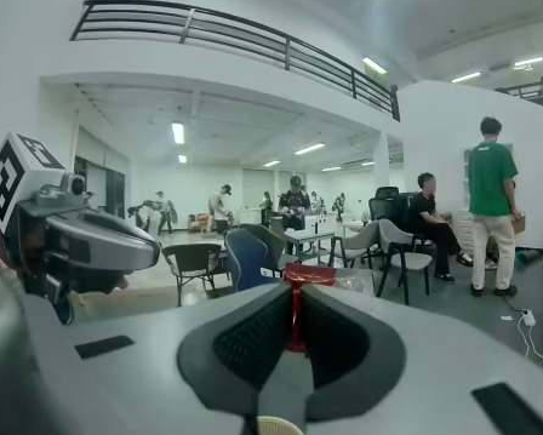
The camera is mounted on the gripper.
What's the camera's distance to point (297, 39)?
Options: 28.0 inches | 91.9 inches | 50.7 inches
91.9 inches
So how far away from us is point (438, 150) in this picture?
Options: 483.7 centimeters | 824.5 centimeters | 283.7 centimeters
283.7 centimeters
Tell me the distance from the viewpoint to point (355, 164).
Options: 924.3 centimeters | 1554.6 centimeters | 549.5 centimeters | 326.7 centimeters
549.5 centimeters
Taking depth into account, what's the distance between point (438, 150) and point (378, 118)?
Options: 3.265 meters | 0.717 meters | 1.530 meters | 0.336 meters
1.530 meters
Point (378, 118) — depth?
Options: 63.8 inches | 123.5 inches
123.5 inches
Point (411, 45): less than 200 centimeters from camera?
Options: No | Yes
No
